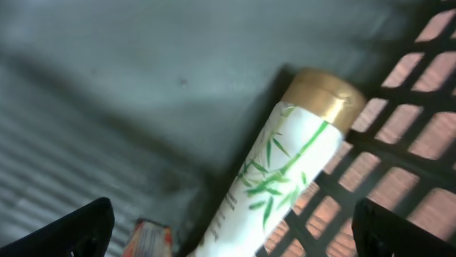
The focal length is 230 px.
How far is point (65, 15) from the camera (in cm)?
15.4
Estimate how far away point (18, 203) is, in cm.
17.6
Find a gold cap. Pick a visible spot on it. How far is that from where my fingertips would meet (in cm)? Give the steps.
Where the fingertips would meet: pixel (226, 211), depth: about 9.5 cm
Gold cap: pixel (318, 92), depth: about 13.8 cm
Forward = object depth - fingertip depth = 13.8 - 9.5 = 4.3 cm
Right of the fingertips: about 5.4 cm
Down from the fingertips: about -5.6 cm
Straight-line distance = sqrt(forward^2 + right^2 + down^2) = sqrt(4.3^2 + 5.4^2 + (-5.6)^2) = 8.9 cm
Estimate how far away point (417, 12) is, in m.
0.165
